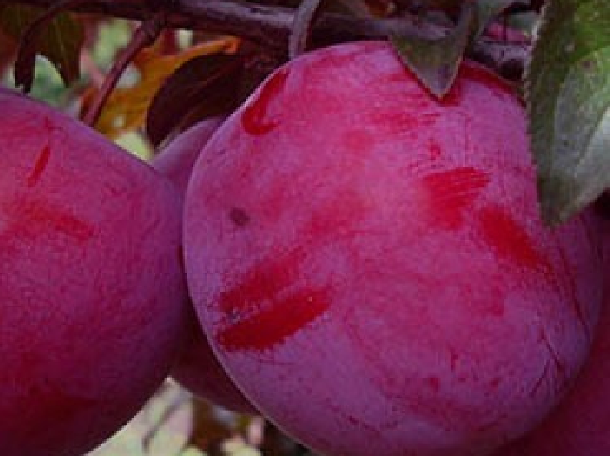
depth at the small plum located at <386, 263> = 8.5 in.
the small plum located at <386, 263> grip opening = 2.0 in.
